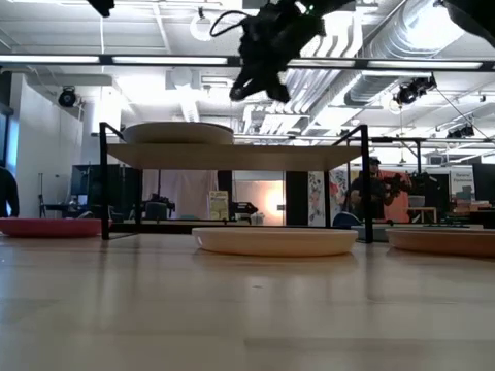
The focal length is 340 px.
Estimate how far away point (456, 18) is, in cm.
50.2
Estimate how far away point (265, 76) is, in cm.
64.8
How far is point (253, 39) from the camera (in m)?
0.656
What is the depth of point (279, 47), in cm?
61.4
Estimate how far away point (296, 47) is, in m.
0.636
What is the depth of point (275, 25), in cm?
67.1
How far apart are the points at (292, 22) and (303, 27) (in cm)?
2.5
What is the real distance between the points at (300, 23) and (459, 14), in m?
0.251
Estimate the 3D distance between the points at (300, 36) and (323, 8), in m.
0.074
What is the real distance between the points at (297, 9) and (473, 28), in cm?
30.4
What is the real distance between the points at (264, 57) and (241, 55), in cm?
10.6
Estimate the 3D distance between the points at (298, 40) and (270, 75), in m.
0.080
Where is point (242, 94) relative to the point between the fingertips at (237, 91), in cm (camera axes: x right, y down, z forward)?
1.0, 0.5, 0.4
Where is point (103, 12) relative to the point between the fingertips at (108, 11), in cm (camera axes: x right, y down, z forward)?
-1.0, -0.2, 0.8
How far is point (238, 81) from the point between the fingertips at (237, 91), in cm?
1.7
